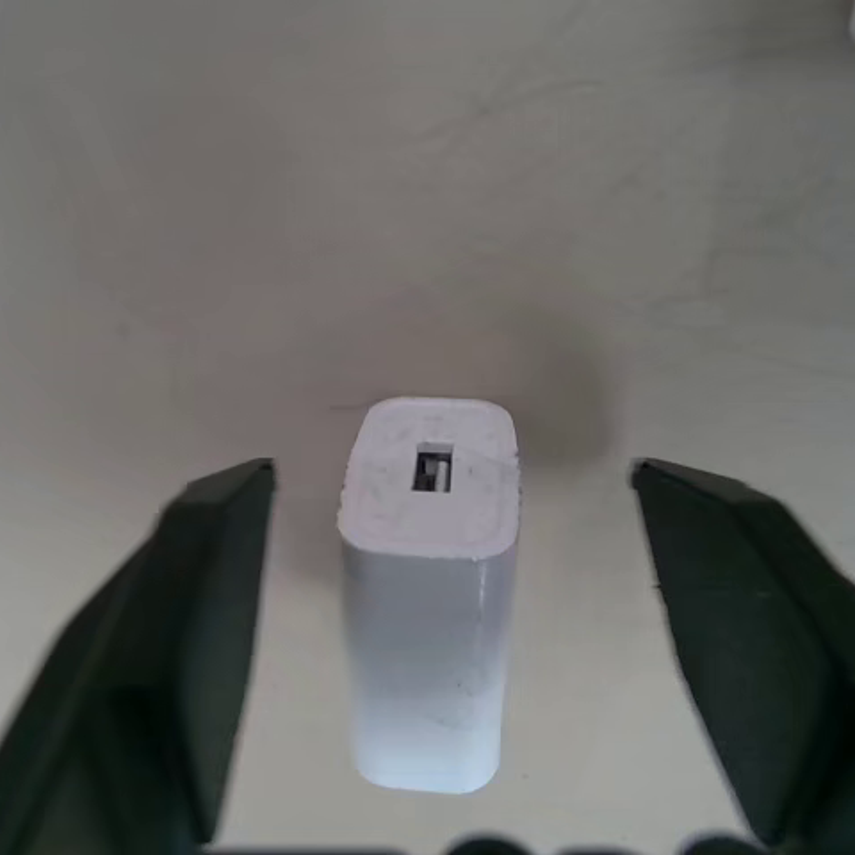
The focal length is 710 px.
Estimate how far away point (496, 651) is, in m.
0.10
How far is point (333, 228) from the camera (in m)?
0.10
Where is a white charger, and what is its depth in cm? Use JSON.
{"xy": [430, 586], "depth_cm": 8.9}
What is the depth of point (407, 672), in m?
0.10
